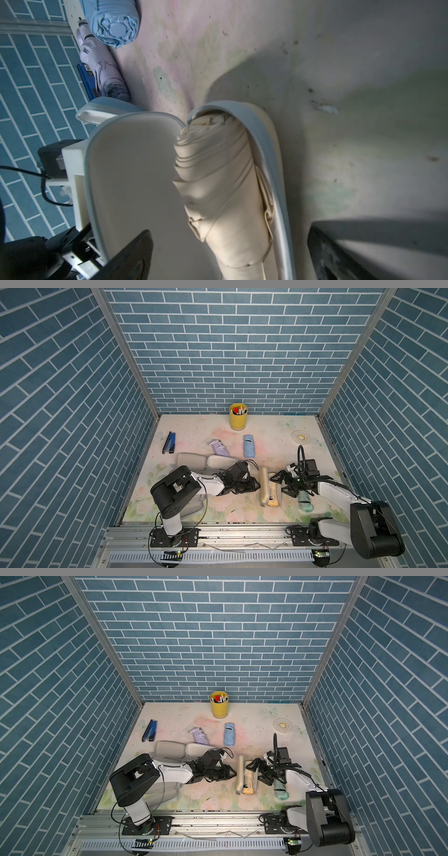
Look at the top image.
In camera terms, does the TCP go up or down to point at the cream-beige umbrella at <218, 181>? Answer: Up.
